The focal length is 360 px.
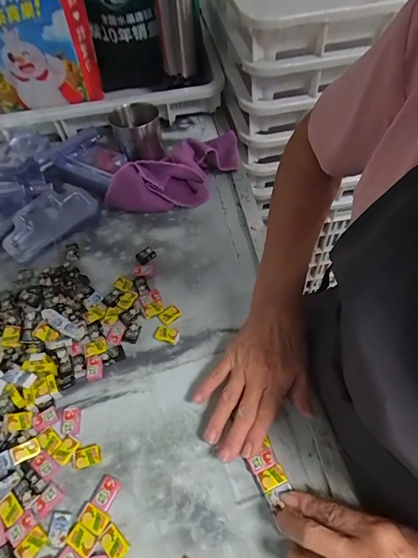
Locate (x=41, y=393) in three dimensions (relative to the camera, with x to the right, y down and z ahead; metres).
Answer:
(-0.182, 0.125, 0.394)

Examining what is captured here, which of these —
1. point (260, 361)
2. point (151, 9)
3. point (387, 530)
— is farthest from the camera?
point (151, 9)

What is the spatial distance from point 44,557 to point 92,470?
75 mm

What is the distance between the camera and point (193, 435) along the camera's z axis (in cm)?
37.7

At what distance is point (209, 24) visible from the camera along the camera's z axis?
2.257 feet

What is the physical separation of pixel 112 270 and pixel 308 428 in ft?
1.062

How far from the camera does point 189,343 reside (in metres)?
0.436

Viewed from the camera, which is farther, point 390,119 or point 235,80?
point 235,80

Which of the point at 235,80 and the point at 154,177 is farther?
the point at 235,80

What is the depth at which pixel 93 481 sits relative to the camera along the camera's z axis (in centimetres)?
35.7

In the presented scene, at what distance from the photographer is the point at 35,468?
1.176 feet

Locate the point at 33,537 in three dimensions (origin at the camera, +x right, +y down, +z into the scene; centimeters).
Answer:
(-15.9, 23.3, 32.7)

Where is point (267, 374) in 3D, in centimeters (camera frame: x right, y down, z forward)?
(6.0, 9.8, 37.1)

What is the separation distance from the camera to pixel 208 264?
504 mm

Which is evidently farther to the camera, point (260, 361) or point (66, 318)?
point (66, 318)

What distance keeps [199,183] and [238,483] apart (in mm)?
437

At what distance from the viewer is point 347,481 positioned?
1.109ft

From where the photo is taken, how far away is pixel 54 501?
1.129 feet

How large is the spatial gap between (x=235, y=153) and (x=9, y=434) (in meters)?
0.505

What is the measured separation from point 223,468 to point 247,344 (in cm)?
12.4

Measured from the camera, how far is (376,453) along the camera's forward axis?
1.035 ft

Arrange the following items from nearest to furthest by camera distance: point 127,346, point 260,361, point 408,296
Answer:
point 408,296
point 260,361
point 127,346

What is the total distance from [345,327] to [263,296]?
13.6 centimetres
